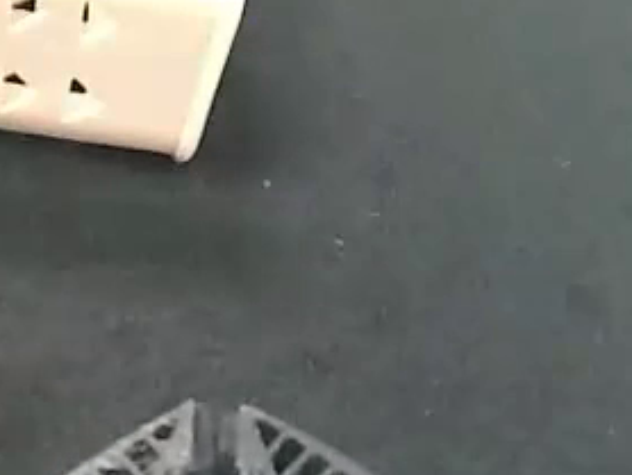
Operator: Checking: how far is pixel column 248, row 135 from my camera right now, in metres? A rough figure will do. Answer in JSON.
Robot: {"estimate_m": 0.30}
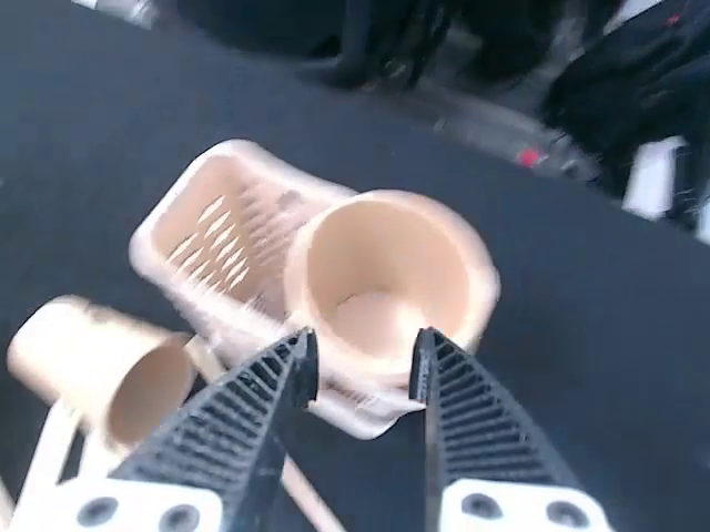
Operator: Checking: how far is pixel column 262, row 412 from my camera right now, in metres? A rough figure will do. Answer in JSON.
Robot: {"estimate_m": 0.10}
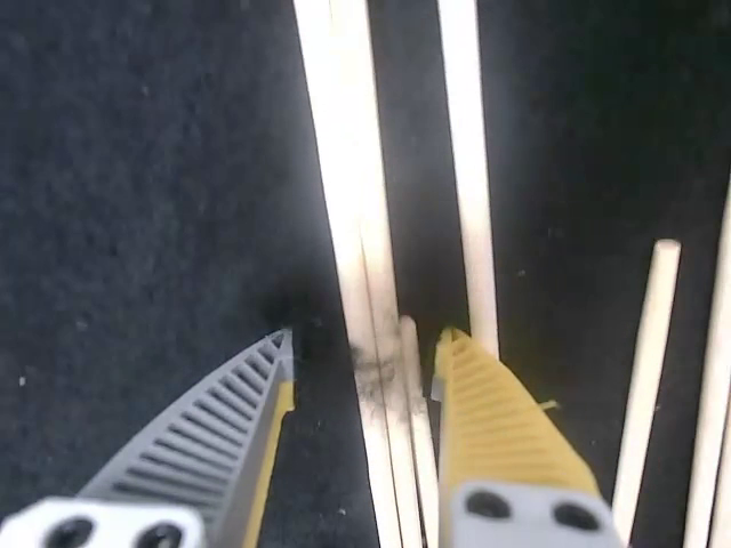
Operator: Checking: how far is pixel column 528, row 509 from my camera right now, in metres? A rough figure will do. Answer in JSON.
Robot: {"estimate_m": 0.07}
